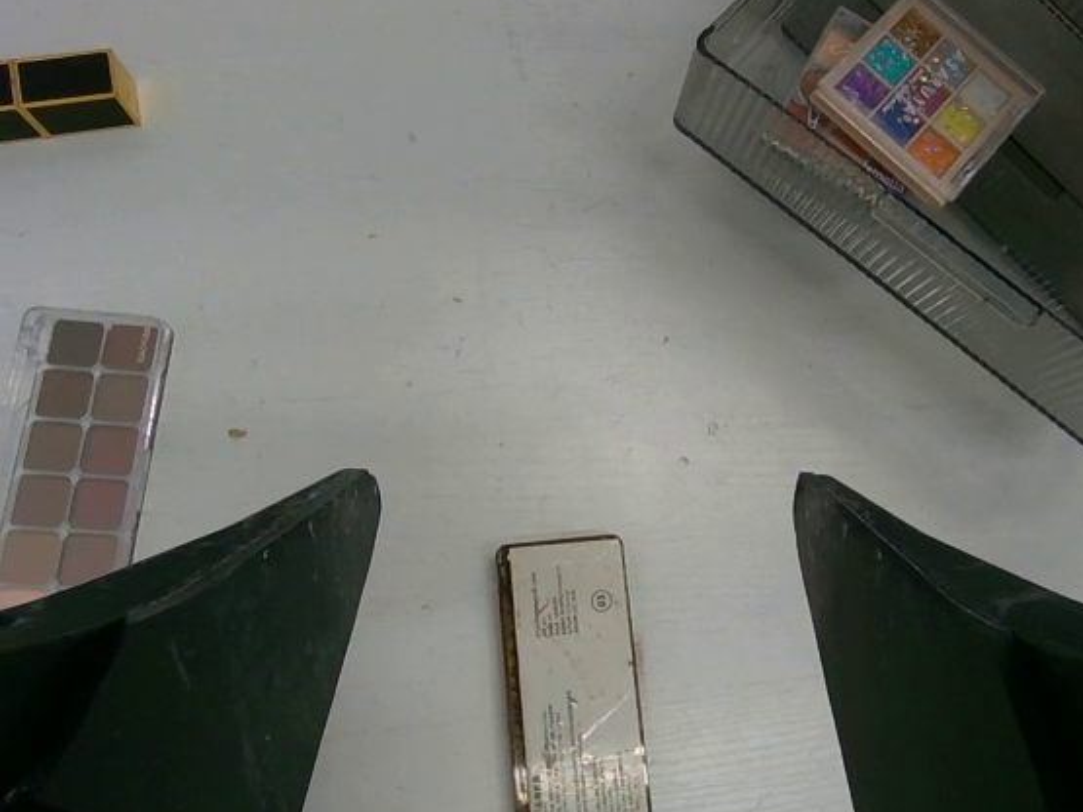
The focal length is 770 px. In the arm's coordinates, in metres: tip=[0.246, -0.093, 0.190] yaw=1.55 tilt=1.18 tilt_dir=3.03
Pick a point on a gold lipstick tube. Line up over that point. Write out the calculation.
Gold lipstick tube: at (59, 94)
Spot straight below the gripper: (518, 560)
Gap right in the picture ≈ -0.195 m
Gap up in the picture ≈ 0.182 m
Picture right, in the arm's axes = (cos(yaw), sin(yaw)) = (cos(1.55), sin(1.55)) = (0.021, 1.000)
Picture up, in the arm's axes = (-sin(yaw), cos(yaw)) = (-1.000, 0.021)
Move = gap right × picture right + gap up × picture up = -0.195 × (0.021, 1.000) + 0.182 × (-1.000, 0.021) = (-0.186, -0.191) m
New position = tip + move = (0.246, -0.093) + (-0.186, -0.191) = (0.060, -0.284) m
Length of the move = √((-0.186)² + (-0.191)²) = 0.267 m
Lined up already (within 0.02 m)? 0.267 ≥ 0.02, so no
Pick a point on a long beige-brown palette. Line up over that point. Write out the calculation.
Long beige-brown palette: at (576, 699)
Spot straight below the gripper: (518, 560)
Gap right in the picture ≈ 0.024 m
Gap up in the picture ≈ -0.054 m
Picture right, in the arm's axes = (cos(yaw), sin(yaw)) = (cos(1.55), sin(1.55)) = (0.021, 1.000)
Picture up, in the arm's axes = (-sin(yaw), cos(yaw)) = (-1.000, 0.021)
Move = gap right × picture right + gap up × picture up = 0.024 × (0.021, 1.000) + (-0.054) × (-1.000, 0.021) = (0.055, 0.023) m
New position = tip + move = (0.246, -0.093) + (0.055, 0.023) = (0.301, -0.070) m
Length of the move = √(0.055² + 0.023²) = 0.060 m
Lined up already (within 0.02 m)? 0.060 ≥ 0.02, so no
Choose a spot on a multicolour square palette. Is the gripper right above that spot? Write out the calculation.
Multicolour square palette: at (922, 88)
Spot straight below the gripper: (518, 560)
Gap right in the picture ≈ 0.152 m
Gap up in the picture ≈ 0.184 m
Picture right, in the arm's axes = (cos(yaw), sin(yaw)) = (cos(1.55), sin(1.55)) = (0.021, 1.000)
Picture up, in the arm's axes = (-sin(yaw), cos(yaw)) = (-1.000, 0.021)
Move = gap right × picture right + gap up × picture up = 0.152 × (0.021, 1.000) + 0.184 × (-1.000, 0.021) = (-0.181, 0.156) m
New position = tip + move = (0.246, -0.093) + (-0.181, 0.156) = (0.065, 0.063) m
Length of the move = √((-0.181)² + 0.156²) = 0.239 m
Lined up (within 0.02 m)? 0.239 ≥ 0.02, so no
